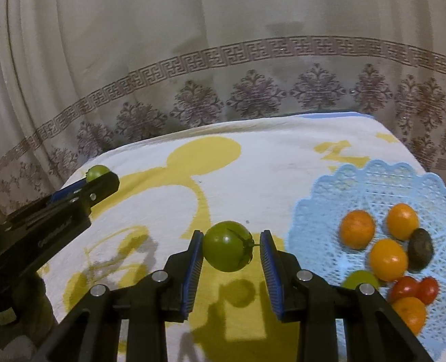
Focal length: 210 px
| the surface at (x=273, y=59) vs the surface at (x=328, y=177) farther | The surface at (x=273, y=59) |
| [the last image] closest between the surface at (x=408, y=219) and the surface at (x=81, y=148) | The surface at (x=408, y=219) |
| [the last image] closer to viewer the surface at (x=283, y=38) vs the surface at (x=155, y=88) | The surface at (x=283, y=38) |
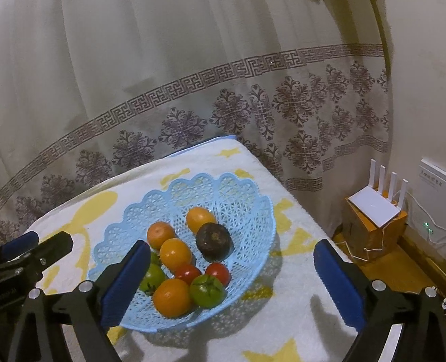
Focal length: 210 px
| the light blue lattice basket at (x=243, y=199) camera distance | 24.9 cm |
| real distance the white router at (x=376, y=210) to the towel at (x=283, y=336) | 82.3 cm |
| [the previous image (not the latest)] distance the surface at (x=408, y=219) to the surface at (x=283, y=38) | 43.2 cm |
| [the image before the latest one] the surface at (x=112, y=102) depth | 50.7 cm |
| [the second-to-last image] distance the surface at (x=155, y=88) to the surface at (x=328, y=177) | 45.1 cm |
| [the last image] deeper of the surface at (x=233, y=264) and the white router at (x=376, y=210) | The white router at (x=376, y=210) |
